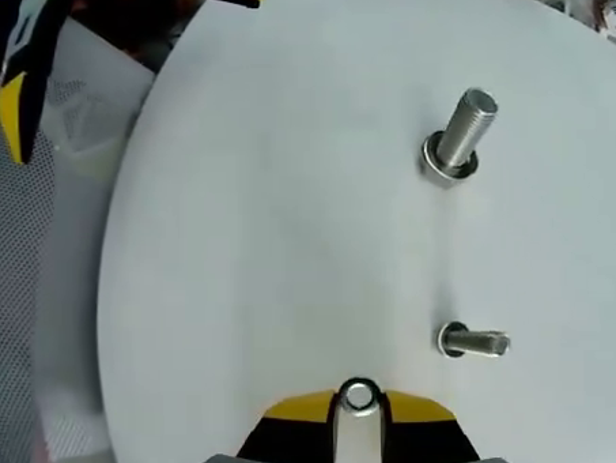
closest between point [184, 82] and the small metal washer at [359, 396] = The small metal washer at [359, 396].
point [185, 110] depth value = 21.4 cm.
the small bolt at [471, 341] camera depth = 9.9 cm.
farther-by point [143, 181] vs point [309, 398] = 10.5 cm.
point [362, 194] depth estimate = 16.8 cm.
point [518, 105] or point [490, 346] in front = Point [490, 346].
